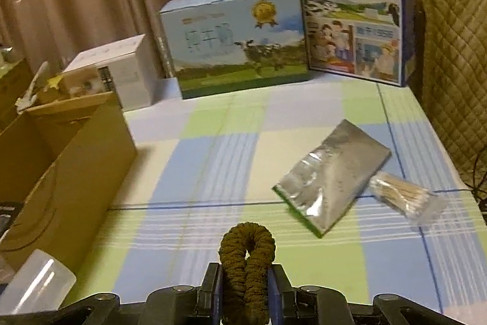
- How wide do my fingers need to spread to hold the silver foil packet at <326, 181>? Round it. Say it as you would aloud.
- eight centimetres
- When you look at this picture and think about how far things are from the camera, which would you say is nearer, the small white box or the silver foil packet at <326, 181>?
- the silver foil packet
